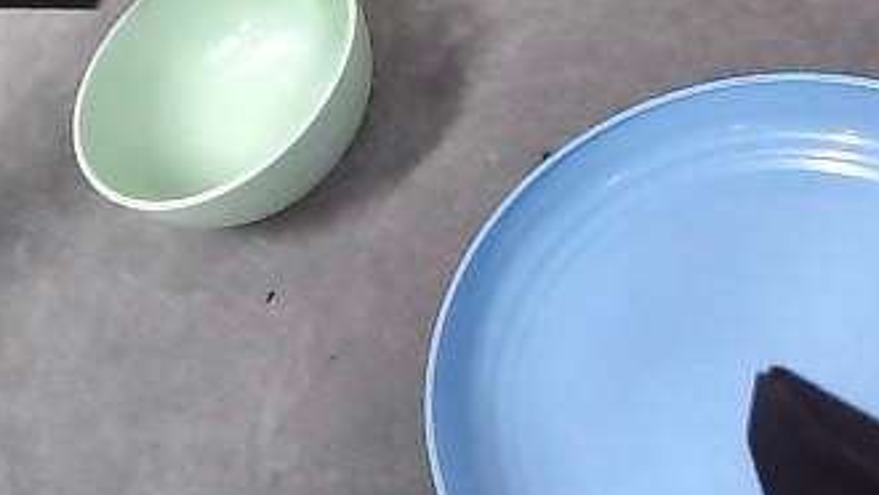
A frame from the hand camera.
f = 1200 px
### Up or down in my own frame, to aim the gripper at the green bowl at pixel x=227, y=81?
down

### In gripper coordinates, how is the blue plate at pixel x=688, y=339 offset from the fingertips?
0.117 m to the right, 0.126 m down and 0.219 m forward

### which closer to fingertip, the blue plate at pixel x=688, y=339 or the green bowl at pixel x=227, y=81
blue plate

